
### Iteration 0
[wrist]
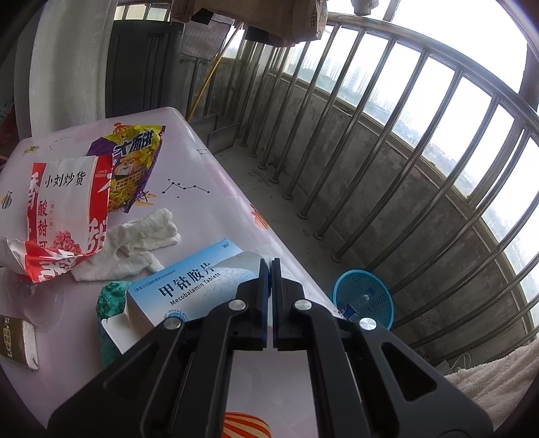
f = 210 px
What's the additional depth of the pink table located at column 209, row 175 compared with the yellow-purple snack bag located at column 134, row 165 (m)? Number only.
0.087
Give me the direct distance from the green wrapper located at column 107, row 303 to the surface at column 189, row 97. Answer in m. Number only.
1.629

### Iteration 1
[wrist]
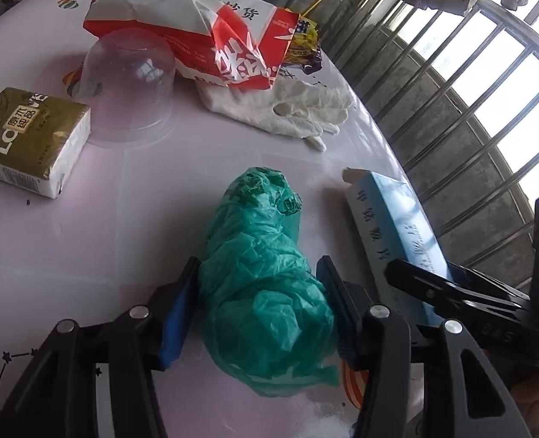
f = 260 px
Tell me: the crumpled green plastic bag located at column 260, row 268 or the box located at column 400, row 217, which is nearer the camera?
crumpled green plastic bag
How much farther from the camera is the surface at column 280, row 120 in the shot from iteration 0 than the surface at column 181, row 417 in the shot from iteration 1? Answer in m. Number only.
1.064
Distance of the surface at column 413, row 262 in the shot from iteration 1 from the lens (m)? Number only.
0.165
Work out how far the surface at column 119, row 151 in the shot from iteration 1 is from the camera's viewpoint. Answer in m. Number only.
0.144
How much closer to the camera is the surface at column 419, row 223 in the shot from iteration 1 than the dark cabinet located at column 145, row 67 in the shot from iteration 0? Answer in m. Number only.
0.398
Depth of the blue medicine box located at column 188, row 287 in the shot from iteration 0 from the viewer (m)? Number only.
0.155
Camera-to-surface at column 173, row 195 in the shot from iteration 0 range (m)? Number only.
0.296
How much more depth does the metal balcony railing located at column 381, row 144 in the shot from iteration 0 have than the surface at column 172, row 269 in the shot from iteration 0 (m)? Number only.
0.525
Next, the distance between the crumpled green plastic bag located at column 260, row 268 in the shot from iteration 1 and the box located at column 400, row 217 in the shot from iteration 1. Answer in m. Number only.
0.143
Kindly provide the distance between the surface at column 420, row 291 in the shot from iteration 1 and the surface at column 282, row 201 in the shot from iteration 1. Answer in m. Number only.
0.107
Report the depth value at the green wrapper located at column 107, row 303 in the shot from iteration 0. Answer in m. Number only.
0.117
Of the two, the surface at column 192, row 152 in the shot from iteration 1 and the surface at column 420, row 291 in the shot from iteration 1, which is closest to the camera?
surface at column 420, row 291 in the shot from iteration 1
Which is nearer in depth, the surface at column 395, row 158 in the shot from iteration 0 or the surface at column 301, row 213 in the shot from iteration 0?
surface at column 395, row 158 in the shot from iteration 0
